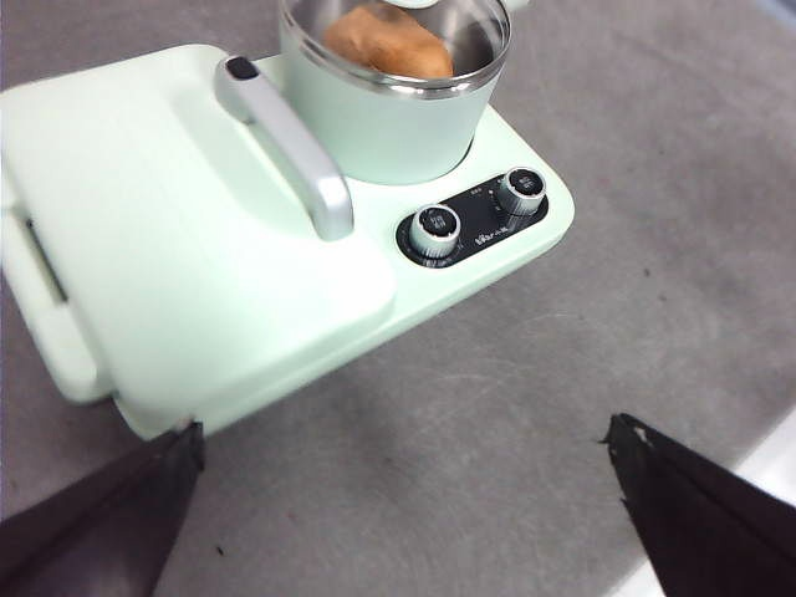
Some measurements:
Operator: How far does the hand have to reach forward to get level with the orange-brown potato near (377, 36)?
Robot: Along the gripper's pointing direction, the orange-brown potato near (377, 36) lies ahead of the fingertips by 12.3 inches.
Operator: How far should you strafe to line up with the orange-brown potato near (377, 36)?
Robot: The side-to-side move that centers the gripper on the orange-brown potato near (377, 36) is 0.8 inches to the left.
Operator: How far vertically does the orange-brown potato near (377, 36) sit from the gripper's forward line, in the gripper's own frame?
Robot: The vertical component of the orange-brown potato near (377, 36)'s offset from the gripper axis, in the wrist image, is 4.0 inches up.
